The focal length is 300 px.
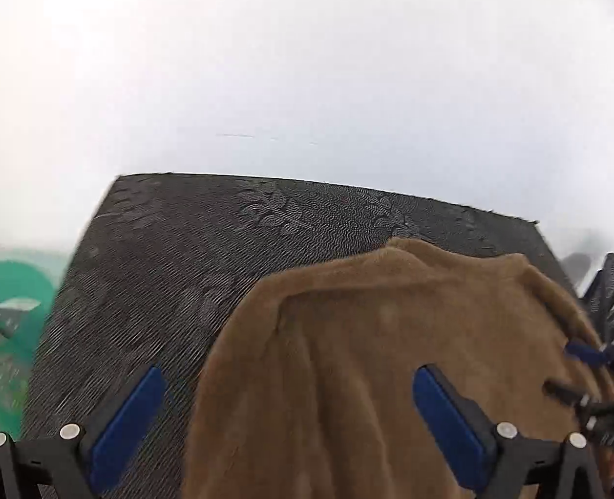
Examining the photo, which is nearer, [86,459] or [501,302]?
[86,459]

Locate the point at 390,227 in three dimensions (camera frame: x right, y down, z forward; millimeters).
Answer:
(100, -27, 353)

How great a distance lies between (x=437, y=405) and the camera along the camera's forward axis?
85 mm

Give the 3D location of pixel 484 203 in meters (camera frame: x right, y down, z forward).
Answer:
(0.333, -0.092, 0.493)

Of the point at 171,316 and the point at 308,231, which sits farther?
the point at 308,231

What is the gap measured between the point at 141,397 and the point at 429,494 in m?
0.193

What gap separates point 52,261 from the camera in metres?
0.408

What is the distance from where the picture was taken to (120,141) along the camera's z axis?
1.101 feet

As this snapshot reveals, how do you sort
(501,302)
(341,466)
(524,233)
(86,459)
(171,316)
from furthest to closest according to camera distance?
(524,233), (501,302), (171,316), (341,466), (86,459)

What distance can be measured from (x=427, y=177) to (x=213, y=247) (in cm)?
34.4

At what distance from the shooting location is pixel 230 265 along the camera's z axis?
268mm

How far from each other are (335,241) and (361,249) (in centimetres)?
2.9

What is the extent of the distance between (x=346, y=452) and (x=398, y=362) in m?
0.082

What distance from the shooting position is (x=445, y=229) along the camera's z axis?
1.251 feet

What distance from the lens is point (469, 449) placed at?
0.198ft

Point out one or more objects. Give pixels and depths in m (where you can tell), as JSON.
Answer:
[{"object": "brown fuzzy garment", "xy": [368, 386], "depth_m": 0.193}, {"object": "black mesh chair", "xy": [612, 289]}, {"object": "black patterned tablecloth", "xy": [158, 264], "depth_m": 0.253}]

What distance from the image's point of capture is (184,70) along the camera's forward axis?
0.944 feet

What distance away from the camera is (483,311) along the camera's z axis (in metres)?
0.273
